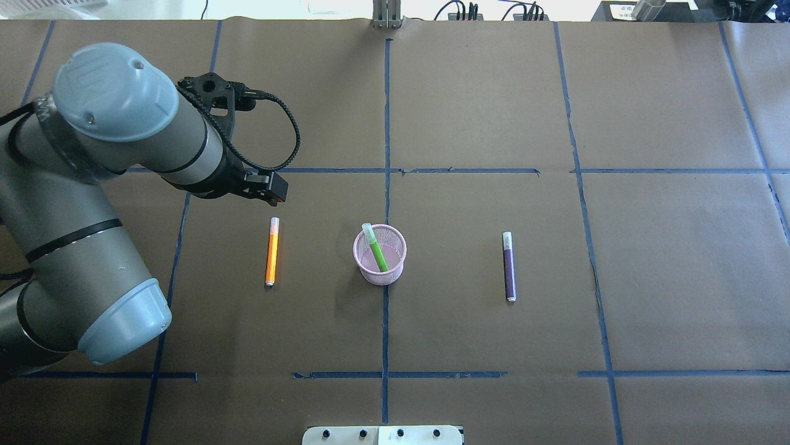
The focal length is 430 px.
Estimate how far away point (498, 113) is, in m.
0.948
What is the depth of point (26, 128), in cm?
33.7
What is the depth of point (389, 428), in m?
0.709
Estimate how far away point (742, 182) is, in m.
0.893
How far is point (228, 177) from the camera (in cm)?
49.6
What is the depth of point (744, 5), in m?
1.183
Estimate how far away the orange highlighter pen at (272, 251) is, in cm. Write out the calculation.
Physical size ≈ 13.7 cm
Endpoints: (269, 286), (276, 216)
Apparent size = √((276 − 269)² + (286 − 216)²) = 70 px
Depth = focal length × physical size / apparent size = 430 × 13.7 / 70 = 84.2 cm
